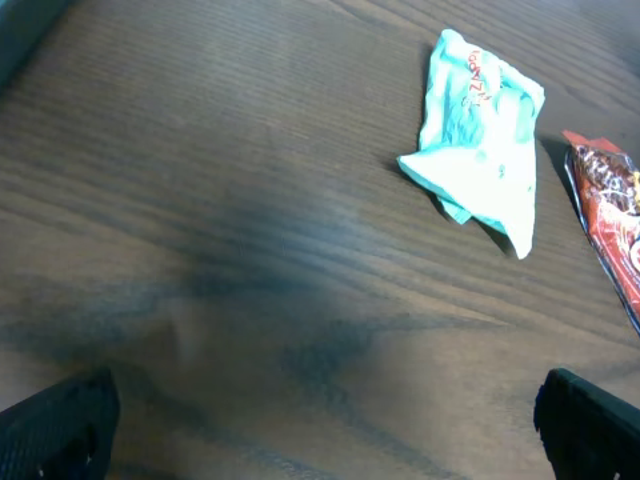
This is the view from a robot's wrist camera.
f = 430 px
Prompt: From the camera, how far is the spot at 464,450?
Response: 18.6 cm from the camera.

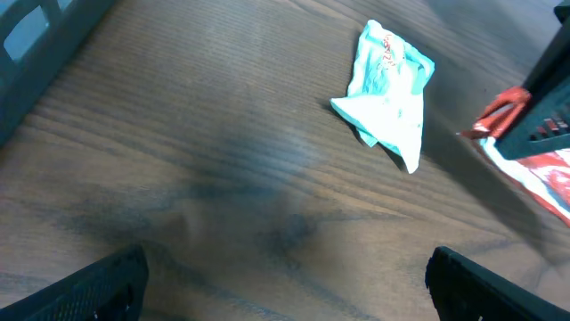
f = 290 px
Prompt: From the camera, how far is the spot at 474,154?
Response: 27.2 cm from the camera.

